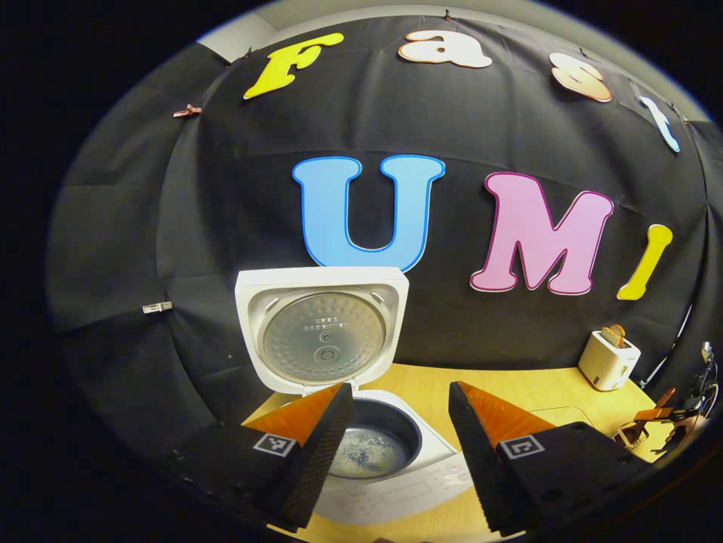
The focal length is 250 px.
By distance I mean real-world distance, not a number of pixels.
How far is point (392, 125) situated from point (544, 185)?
0.356 m

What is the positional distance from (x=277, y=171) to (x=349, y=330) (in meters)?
0.456

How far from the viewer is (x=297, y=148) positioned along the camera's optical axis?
0.493 m

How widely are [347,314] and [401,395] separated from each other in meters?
0.421

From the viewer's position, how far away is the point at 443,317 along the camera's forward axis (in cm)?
55.1

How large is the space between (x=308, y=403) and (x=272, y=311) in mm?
193

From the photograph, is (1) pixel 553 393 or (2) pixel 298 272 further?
(1) pixel 553 393

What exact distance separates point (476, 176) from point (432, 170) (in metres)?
0.092

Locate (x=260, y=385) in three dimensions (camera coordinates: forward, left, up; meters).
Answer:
(0.763, 0.404, -0.474)

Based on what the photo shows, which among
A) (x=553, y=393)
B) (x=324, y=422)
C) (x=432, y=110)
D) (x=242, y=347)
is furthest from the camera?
(x=242, y=347)

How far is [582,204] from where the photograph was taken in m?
0.346

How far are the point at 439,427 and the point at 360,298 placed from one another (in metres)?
0.449

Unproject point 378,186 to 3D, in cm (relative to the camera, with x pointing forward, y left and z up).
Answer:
(48.1, -3.0, 20.3)

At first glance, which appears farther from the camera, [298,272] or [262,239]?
[262,239]

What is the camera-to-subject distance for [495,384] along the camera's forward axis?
1.824ft

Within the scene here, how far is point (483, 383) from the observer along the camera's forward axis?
0.572 metres

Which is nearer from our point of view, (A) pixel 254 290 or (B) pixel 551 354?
(A) pixel 254 290

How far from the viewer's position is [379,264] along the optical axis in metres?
0.535

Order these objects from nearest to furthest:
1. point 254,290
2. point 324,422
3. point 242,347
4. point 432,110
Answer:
point 324,422 < point 254,290 < point 432,110 < point 242,347

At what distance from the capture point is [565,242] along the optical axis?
1.290 ft

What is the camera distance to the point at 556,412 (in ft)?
1.240

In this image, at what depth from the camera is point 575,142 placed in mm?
305

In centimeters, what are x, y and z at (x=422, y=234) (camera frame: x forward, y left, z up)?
(49.1, -12.6, 9.0)
